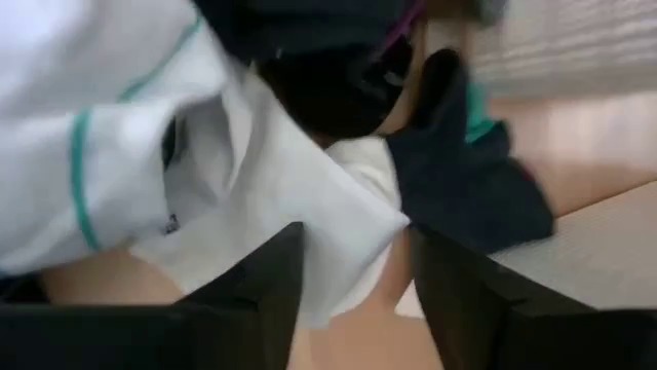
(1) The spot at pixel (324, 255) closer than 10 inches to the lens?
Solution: yes
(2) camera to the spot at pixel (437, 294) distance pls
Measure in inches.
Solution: About 3.3 inches from the camera.
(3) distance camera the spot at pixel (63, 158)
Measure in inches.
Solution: It's 2.9 inches away.
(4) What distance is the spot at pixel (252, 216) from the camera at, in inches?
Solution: Around 4.8 inches.
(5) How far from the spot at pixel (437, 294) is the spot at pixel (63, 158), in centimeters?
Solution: I'd say 9.3 centimeters.
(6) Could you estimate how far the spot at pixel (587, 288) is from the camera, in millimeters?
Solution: 160 millimeters, roughly.
